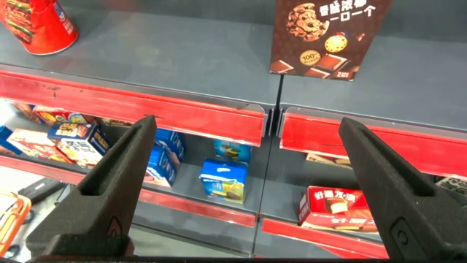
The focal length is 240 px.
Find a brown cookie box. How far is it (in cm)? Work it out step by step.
Location: (325, 36)
Opposite edges: (273, 33), (372, 40)
Span in the image = √((372 − 273)² + (40 − 33)²) = 99 px
Real span ≈ 9.0 cm
Distance = focal length × real span ÷ span in the image = 240 × 9.0 ÷ 99 = 21.8 cm
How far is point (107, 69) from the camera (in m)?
0.295
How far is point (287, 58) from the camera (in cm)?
25.0
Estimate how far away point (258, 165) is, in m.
0.667
